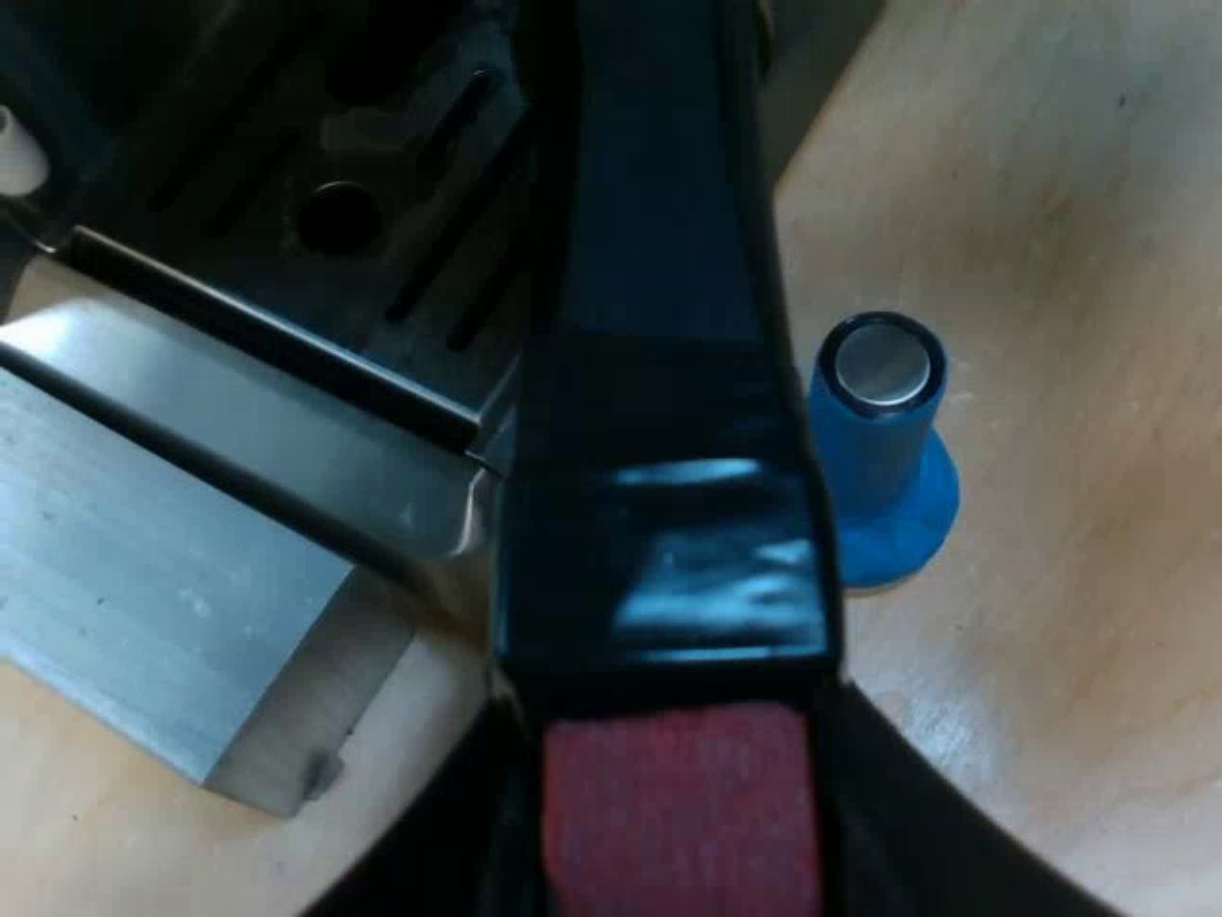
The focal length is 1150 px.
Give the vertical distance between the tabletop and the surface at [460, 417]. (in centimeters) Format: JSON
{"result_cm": 5.7}

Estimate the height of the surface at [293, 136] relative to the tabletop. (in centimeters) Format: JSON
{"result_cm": 5.8}

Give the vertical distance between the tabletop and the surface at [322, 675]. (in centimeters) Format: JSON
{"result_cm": 3.4}

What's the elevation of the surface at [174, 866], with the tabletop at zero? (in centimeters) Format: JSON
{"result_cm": 0.0}

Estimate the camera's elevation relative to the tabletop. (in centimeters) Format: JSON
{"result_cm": 27.0}

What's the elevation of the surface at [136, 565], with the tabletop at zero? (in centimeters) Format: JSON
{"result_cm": 5.1}

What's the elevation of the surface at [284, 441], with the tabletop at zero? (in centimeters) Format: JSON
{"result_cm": 5.3}

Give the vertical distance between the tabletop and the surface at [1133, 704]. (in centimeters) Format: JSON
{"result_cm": 0.0}

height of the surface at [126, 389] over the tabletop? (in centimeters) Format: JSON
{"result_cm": 5.3}

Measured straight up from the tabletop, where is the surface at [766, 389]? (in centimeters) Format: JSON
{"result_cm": 18.6}

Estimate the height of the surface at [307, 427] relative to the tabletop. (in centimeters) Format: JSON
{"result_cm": 5.4}

